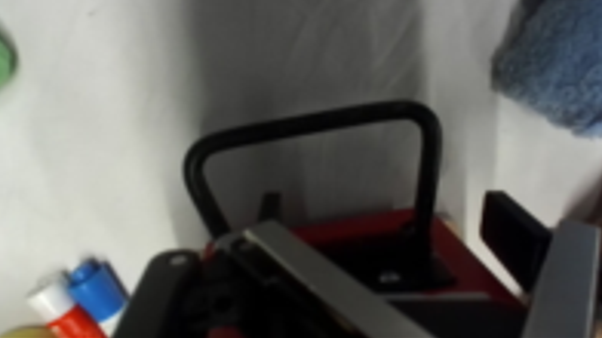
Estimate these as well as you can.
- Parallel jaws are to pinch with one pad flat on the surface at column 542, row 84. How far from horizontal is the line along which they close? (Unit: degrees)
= 27
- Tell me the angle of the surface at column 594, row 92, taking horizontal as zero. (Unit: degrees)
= 41
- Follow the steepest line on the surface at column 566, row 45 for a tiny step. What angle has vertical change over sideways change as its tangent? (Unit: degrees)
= 56
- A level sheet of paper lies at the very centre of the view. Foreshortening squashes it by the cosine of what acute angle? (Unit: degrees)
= 19
